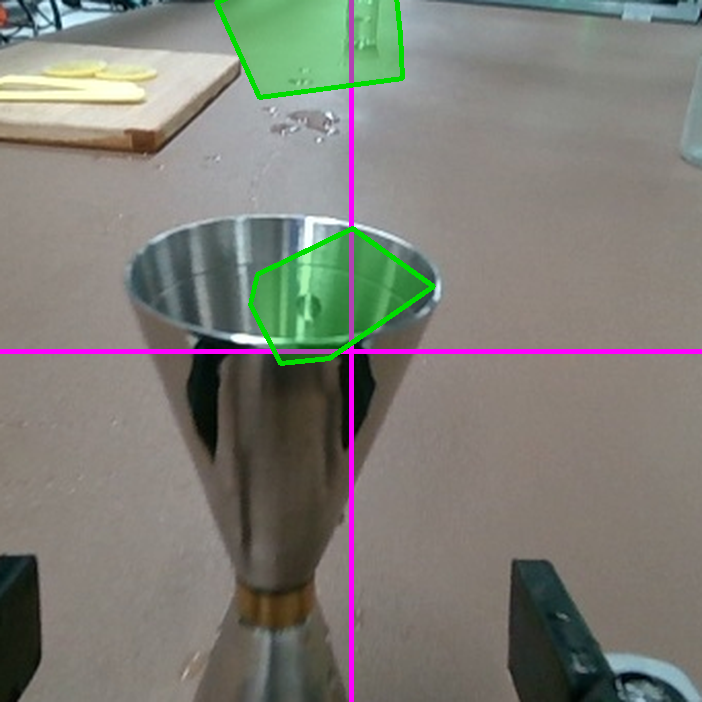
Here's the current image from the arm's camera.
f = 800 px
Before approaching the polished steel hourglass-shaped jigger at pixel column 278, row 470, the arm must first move 0.3 centimetres to the right and 3.7 centimetres up.
